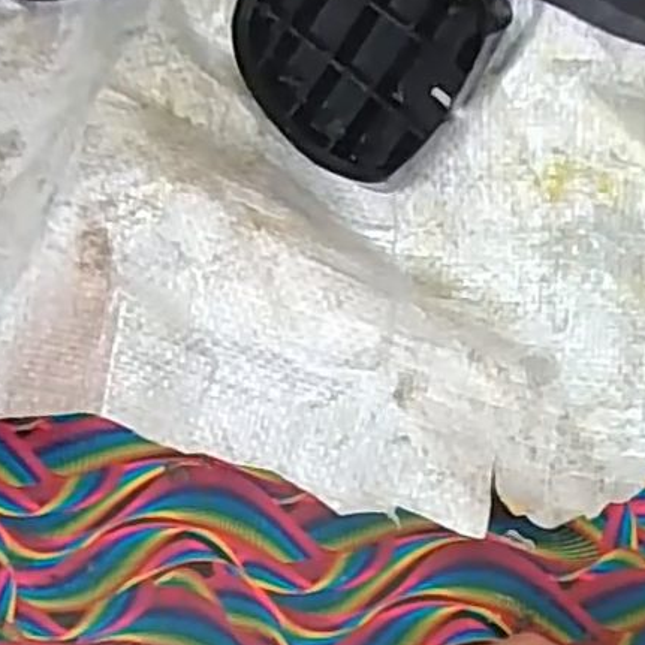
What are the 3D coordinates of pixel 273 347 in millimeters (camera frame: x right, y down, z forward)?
(-16, 9, 320)

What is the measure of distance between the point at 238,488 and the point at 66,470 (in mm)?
64

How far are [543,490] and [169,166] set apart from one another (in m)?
0.172

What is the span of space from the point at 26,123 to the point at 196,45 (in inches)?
2.93

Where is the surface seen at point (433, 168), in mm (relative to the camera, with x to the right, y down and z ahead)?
(41, -55, 337)

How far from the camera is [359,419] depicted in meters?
0.313

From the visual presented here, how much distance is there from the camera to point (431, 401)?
0.311 metres

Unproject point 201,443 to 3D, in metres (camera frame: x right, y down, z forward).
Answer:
(-0.042, 0.043, 0.330)

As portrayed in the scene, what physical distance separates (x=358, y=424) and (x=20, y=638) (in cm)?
13.7

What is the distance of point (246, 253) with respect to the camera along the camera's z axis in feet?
1.071

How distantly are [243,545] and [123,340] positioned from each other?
0.281ft

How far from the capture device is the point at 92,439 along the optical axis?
340mm

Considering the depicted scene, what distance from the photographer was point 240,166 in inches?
14.00

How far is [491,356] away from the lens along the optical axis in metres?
0.325

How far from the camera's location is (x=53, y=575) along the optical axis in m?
0.326

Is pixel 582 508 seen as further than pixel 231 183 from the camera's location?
No

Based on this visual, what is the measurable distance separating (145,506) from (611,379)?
17.2cm

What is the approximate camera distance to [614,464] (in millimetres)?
314

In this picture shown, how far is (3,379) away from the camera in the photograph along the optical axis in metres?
0.321
